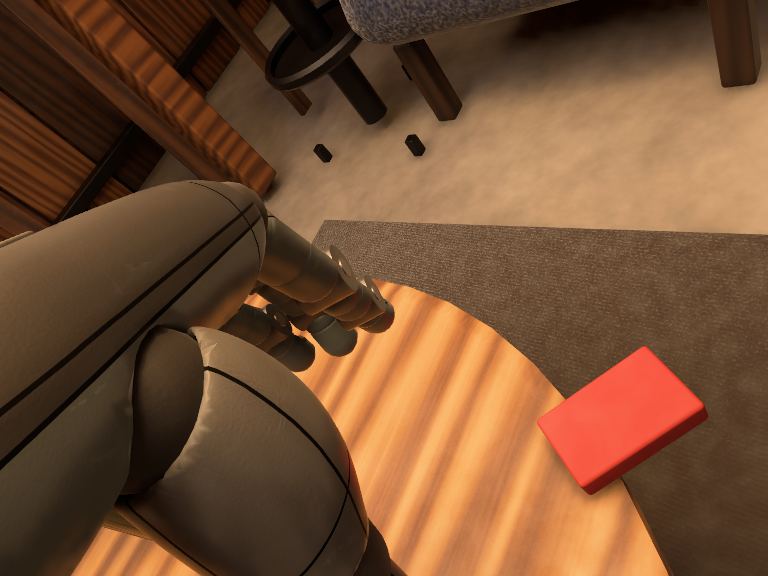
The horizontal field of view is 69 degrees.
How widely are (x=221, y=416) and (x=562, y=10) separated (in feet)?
5.708

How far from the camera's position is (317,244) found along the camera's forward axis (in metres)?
1.571

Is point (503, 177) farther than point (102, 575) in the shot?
Yes

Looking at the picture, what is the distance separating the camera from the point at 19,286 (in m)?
0.073

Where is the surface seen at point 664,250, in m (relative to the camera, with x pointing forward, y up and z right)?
(0.983, 0.066, 0.494)

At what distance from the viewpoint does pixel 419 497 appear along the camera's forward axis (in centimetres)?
42.7

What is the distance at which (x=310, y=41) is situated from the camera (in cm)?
145.5

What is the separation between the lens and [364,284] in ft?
0.708

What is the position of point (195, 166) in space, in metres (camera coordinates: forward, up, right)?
(1.655, 0.360, -0.559)

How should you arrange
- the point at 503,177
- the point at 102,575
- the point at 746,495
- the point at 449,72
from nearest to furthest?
1. the point at 102,575
2. the point at 746,495
3. the point at 503,177
4. the point at 449,72

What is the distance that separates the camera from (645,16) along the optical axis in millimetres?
1348

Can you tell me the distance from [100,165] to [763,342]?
8.103ft

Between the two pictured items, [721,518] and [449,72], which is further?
[449,72]

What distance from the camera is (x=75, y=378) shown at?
0.069 m

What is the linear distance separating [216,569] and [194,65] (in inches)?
118.67

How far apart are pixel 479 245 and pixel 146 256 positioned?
1169mm

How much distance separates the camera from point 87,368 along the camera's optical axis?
72 millimetres

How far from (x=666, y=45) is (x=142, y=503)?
1471 millimetres

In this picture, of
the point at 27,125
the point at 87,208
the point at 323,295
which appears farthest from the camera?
the point at 87,208

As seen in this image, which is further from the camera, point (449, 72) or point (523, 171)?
point (449, 72)

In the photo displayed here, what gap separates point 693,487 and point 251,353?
2.792 feet

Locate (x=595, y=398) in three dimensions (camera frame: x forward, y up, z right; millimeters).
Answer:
(371, -73, 141)

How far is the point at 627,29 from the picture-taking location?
4.455ft
